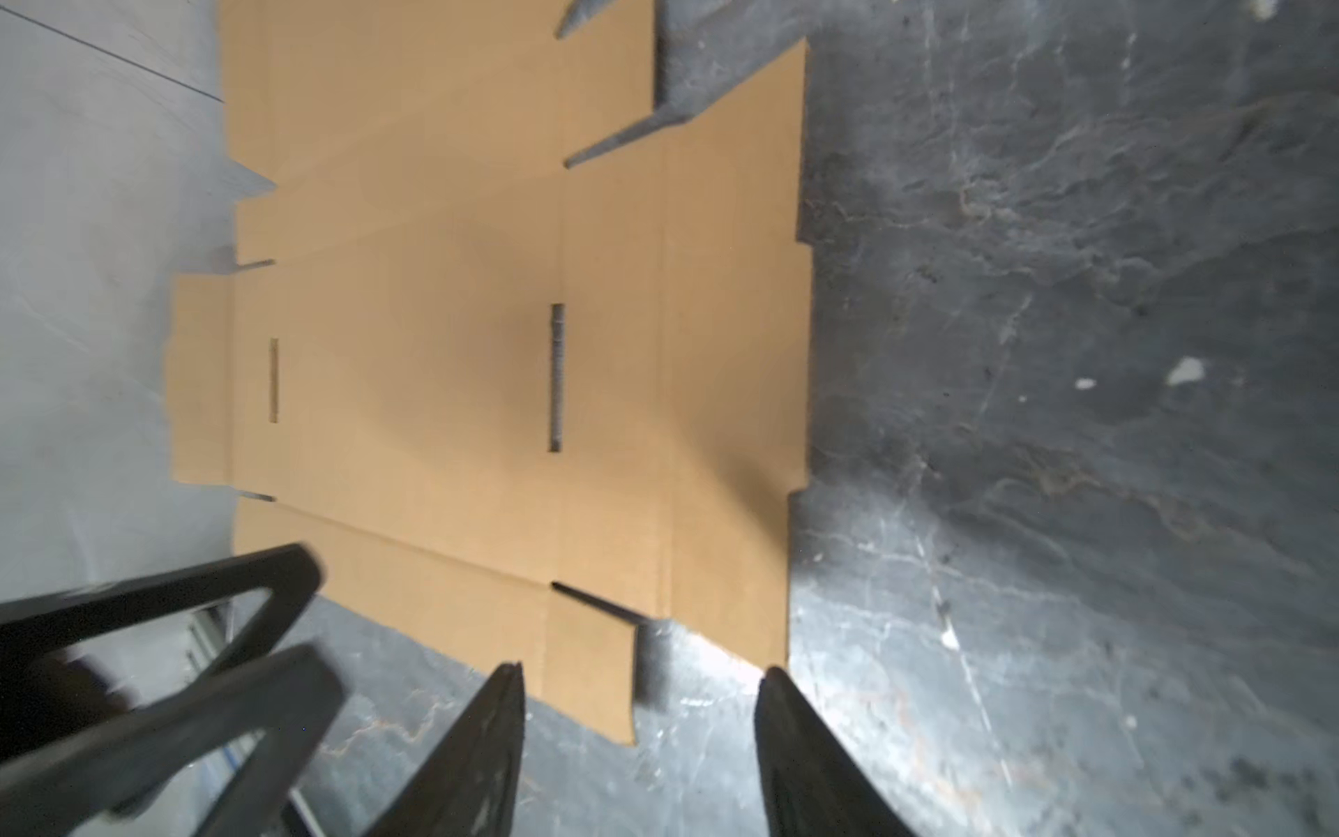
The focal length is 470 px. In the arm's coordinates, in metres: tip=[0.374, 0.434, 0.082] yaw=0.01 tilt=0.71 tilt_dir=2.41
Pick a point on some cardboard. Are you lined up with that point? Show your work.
Cardboard: pixel (360, 381)
Spot straight below the gripper: (752, 580)
Offset right in the picture ≈ -0.241 m
Offset up in the picture ≈ 0.070 m
Picture right, in the arm's axes = (cos(yaw), sin(yaw)) = (cos(0.01), sin(0.01)) = (1.000, 0.010)
Picture up, in the arm's axes = (-sin(yaw), cos(yaw)) = (-0.010, 1.000)
Move = offset right · picture right + offset up · picture up = -0.241 · (1.000, 0.010) + 0.070 · (-0.010, 1.000) = (-0.242, 0.068) m
Goal = tip + move = (0.374, 0.434) + (-0.242, 0.068) = (0.132, 0.502) m
Distance to move = √((-0.242)² + 0.068²) = 0.251 m
Lined up (within 0.02 m)? 0.251 ≥ 0.02, so no
